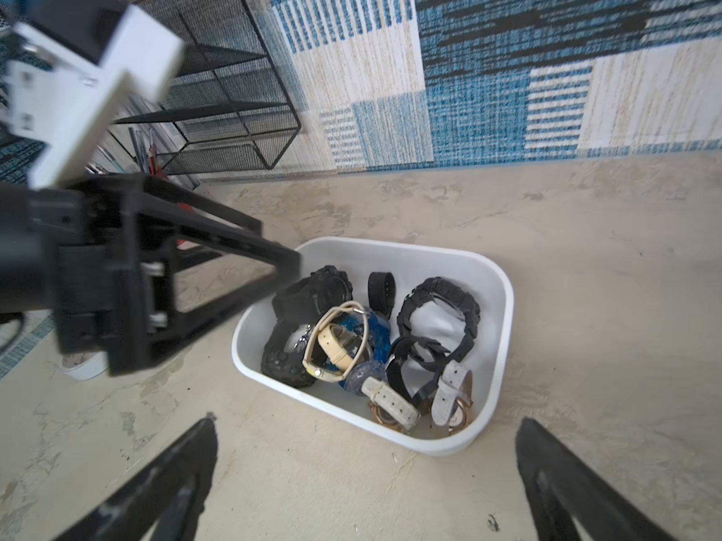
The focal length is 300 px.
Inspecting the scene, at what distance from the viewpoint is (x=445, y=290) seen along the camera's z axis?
28.0 centimetres

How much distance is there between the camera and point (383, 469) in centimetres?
25.3

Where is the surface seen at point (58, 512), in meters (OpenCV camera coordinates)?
(-0.306, 0.229, 0.316)

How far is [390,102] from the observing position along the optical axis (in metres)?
0.50

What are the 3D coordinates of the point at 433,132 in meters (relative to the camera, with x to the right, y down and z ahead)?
(0.122, -0.215, 0.504)

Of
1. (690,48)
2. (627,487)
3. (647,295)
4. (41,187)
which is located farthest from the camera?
(690,48)

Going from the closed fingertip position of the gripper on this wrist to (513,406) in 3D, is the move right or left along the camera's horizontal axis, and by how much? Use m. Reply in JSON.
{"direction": "right", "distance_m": 0.125}

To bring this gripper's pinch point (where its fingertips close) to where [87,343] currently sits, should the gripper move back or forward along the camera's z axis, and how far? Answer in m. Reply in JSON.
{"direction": "forward", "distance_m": 0.032}

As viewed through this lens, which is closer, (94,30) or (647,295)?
(94,30)

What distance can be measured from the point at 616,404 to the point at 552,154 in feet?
1.18

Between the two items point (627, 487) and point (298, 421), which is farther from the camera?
point (298, 421)

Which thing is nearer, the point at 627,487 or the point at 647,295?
the point at 627,487

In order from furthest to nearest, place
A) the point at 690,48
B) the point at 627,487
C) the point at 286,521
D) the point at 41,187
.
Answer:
the point at 690,48 → the point at 286,521 → the point at 627,487 → the point at 41,187

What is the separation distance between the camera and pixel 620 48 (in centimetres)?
35.1

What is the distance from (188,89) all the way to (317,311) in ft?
1.88

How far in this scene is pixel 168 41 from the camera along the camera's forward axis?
13.8 centimetres

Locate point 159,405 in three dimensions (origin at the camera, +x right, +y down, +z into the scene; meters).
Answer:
(-0.237, 0.148, 0.364)

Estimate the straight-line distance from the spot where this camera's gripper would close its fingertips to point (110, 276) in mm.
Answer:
117

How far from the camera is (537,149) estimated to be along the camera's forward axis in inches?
18.18

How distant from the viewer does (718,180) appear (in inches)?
13.00

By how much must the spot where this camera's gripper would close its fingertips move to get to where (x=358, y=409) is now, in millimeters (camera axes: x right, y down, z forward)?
(-5, 71, 191)

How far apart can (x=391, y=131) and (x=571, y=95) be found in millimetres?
264

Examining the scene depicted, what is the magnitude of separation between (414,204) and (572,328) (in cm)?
26.4

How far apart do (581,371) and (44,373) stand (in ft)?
2.30

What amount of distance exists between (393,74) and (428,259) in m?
0.32

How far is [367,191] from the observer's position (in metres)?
0.52

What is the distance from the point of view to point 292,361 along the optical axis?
288mm
